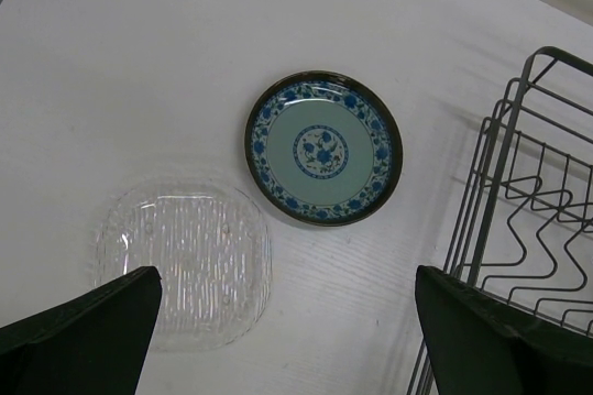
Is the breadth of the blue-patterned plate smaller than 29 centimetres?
yes

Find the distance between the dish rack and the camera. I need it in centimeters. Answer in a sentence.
I'd estimate 44.7 centimetres.

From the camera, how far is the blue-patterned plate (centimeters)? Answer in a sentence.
Its depth is about 41.0 centimetres.

